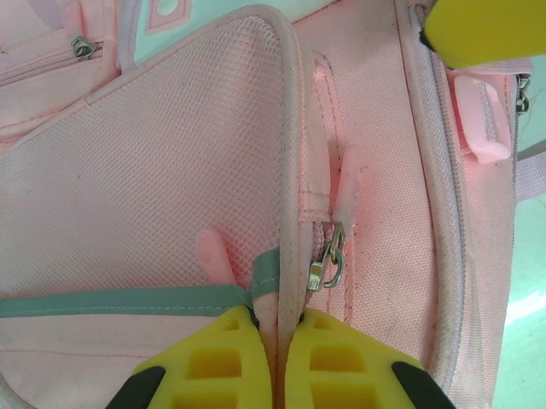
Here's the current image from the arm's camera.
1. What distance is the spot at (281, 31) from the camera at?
9.8 centimetres
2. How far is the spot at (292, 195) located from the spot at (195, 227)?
4.2 centimetres
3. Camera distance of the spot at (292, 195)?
8.6 centimetres
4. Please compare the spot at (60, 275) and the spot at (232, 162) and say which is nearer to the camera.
The spot at (232, 162)
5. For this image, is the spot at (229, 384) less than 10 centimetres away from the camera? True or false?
True
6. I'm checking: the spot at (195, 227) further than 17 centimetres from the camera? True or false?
False
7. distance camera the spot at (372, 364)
6.3 centimetres
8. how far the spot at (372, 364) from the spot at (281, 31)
9.0 centimetres
